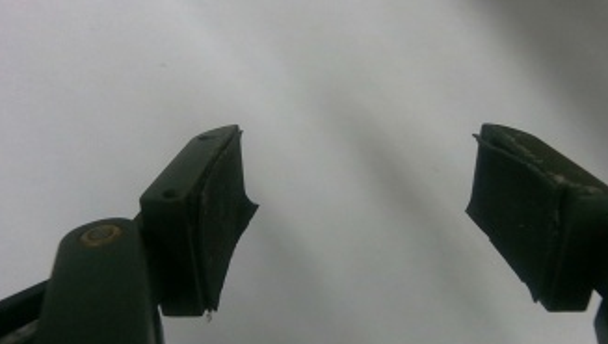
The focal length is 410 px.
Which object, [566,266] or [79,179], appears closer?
[566,266]

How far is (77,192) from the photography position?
159 mm

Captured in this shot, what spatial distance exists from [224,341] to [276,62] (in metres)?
0.109

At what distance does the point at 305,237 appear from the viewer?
154 millimetres

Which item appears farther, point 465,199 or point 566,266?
point 465,199

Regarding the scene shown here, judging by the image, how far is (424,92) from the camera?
14.7cm

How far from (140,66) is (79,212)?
61 mm

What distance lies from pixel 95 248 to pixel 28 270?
0.119m

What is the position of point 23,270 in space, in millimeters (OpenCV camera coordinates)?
(-108, 38, 164)

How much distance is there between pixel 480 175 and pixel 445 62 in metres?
0.065

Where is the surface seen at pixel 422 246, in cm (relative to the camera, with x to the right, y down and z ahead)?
(4.5, 2.8, 15.1)

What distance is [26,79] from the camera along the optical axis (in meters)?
0.157

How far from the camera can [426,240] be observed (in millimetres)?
151

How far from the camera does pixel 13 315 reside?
0.068 meters

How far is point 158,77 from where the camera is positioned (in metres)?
0.154

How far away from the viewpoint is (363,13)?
0.146 metres

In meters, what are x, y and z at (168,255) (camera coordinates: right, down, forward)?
(-0.025, 0.015, 0.077)

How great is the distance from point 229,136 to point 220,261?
0.030 m

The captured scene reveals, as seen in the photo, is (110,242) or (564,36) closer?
(110,242)

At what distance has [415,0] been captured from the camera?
14.5 centimetres

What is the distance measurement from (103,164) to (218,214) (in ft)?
0.295
